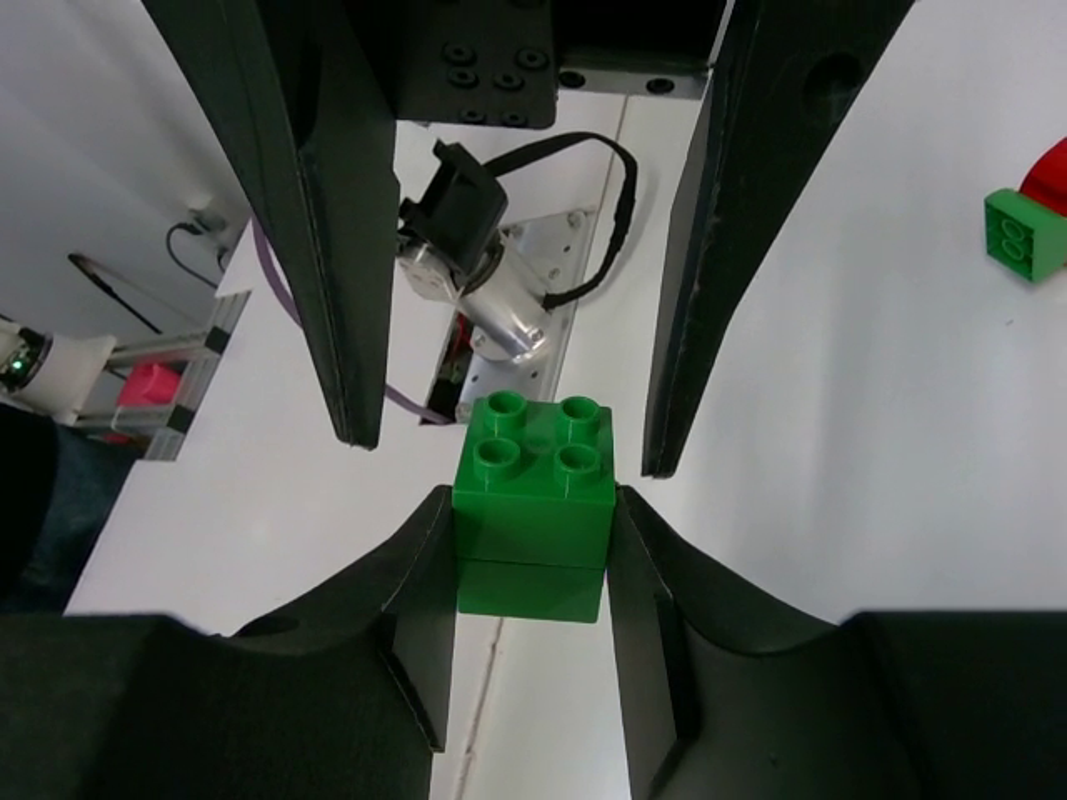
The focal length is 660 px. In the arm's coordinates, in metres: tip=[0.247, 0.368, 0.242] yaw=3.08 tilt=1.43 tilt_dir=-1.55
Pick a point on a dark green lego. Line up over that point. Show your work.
Dark green lego: pixel (536, 479)
Spot straight below the gripper: (533, 503)
Gap right in the picture ~ 0.011 m
Gap up in the picture ~ -0.004 m
Picture right, in the arm's axes = (cos(yaw), sin(yaw)) = (cos(3.08), sin(3.08)) = (-0.998, 0.062)
Picture up, in the arm's axes = (-sin(yaw), cos(yaw)) = (-0.062, -0.998)
Move = gap right * picture right + gap up * picture up = 0.011 * (-0.998, 0.062) + (-0.004) * (-0.062, -0.998) = (-0.011, 0.005) m
Goal = tip + move = (0.247, 0.368) + (-0.011, 0.005) = (0.236, 0.373) m
Length of the move = sqrt((-0.011)**2 + 0.005**2) = 0.012 m
Lined up before the move (within 0.02 m)? 0.012 < 0.02, so yes
